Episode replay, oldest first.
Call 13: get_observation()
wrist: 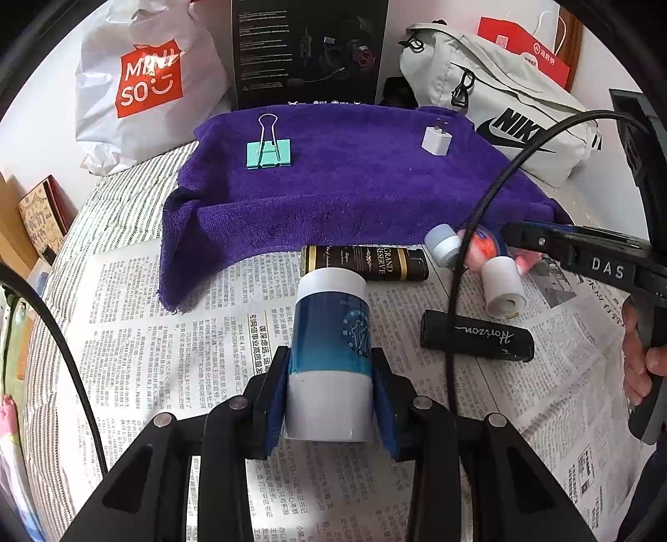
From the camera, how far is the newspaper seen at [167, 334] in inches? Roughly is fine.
5
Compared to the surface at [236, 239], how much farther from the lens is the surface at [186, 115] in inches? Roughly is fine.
3
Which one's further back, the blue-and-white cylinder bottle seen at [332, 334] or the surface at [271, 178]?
surface at [271, 178]
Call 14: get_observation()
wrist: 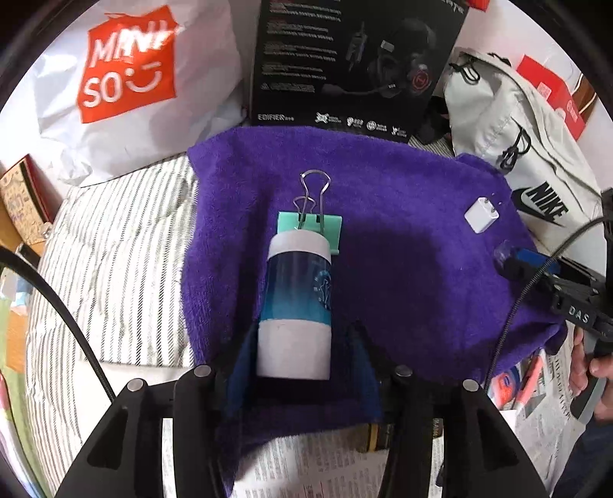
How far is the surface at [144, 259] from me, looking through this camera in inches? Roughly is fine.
6
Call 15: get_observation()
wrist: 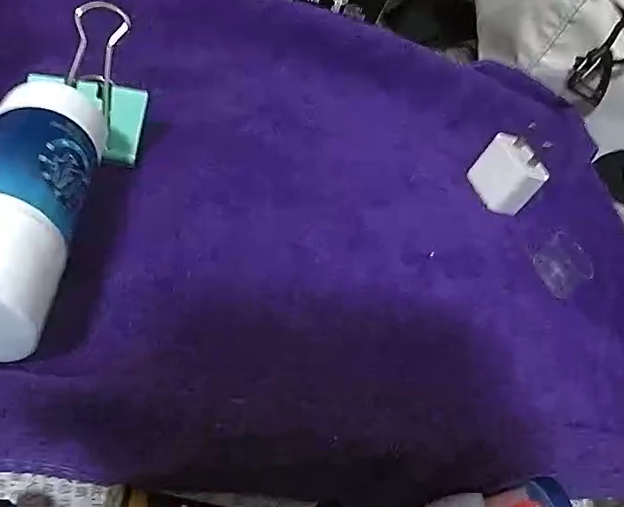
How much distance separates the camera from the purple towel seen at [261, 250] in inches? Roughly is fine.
7
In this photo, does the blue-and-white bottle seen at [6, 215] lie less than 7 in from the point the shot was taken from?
yes
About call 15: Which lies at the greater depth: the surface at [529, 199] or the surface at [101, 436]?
surface at [529, 199]
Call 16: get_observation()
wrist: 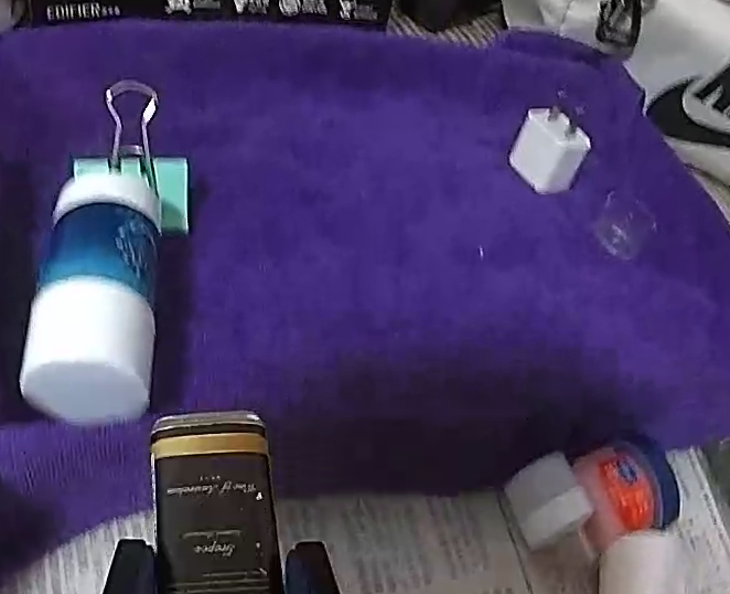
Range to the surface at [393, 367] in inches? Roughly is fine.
9
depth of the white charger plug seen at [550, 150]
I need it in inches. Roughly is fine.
12
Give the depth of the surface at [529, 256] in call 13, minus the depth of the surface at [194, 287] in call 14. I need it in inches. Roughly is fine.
2
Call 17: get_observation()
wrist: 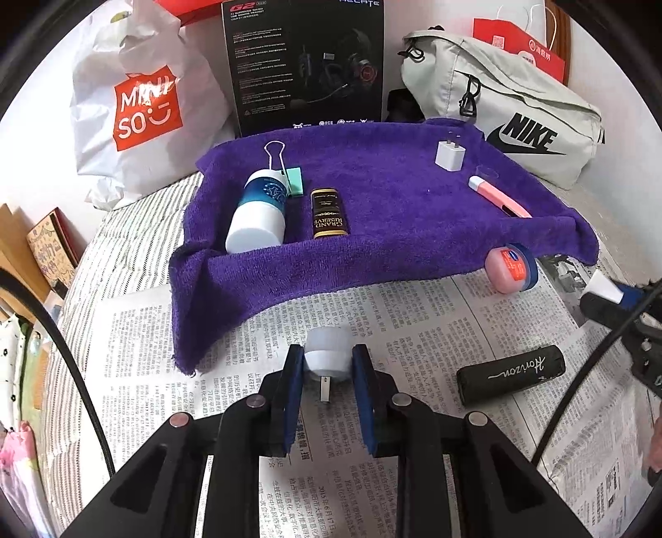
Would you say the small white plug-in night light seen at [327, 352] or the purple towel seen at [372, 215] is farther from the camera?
purple towel
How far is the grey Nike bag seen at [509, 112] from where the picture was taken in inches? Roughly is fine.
9
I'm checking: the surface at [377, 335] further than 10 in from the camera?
no
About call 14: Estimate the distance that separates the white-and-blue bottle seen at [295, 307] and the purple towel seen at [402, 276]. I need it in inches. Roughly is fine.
4
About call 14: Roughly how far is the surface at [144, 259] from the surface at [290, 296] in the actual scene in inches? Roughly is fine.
5
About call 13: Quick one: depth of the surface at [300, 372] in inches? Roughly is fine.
4
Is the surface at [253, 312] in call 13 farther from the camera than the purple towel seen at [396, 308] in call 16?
no
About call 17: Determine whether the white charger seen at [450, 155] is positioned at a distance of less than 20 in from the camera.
yes
